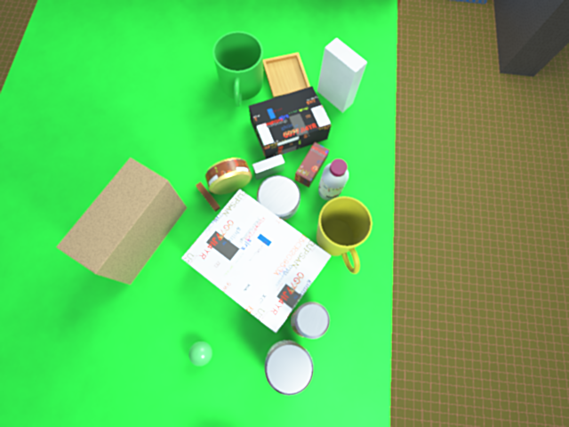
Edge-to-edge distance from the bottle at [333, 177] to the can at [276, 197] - 4.1cm
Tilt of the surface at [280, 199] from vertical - 90°
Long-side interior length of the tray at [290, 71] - 8.8cm
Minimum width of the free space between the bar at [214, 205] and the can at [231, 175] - 1.1cm
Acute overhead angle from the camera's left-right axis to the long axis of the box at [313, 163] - 60°
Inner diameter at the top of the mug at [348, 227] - 8.4cm
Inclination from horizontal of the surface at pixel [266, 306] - 0°
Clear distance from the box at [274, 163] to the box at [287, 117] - 1.6cm
